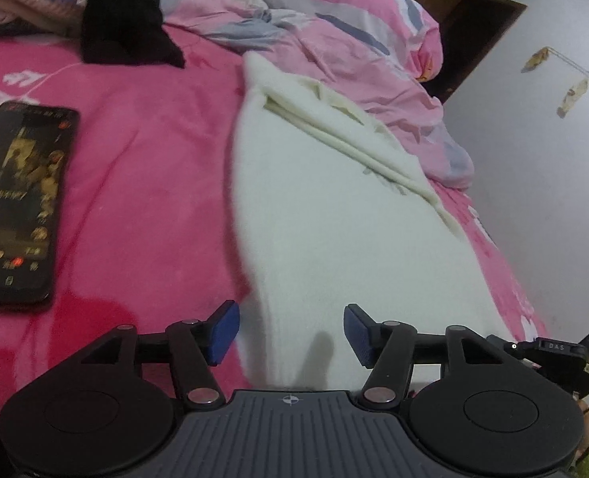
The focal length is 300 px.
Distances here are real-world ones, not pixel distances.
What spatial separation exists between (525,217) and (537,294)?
0.434 metres

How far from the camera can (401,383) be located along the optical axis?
2.55 inches

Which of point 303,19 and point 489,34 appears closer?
point 303,19

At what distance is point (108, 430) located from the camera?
0.138 feet

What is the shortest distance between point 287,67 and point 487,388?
642 mm

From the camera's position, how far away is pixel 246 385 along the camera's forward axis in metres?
0.135

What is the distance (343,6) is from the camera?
70.7 cm

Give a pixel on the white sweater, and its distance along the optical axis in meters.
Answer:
[330, 225], 0.254 meters

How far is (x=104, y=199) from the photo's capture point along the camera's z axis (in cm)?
14.8

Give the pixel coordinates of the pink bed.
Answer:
(139, 185)

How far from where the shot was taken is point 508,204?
1.416 m

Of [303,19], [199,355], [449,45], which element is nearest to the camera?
[199,355]

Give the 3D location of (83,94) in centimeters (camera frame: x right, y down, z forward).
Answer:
(-18.5, -12.8, 19.1)

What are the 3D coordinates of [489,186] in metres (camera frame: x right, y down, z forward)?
(1.206, -0.329, 1.549)

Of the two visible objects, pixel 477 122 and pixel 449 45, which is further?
pixel 449 45

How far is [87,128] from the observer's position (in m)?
0.171

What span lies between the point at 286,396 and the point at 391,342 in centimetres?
4.1

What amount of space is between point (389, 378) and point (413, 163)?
615 mm

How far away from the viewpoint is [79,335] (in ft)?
0.333
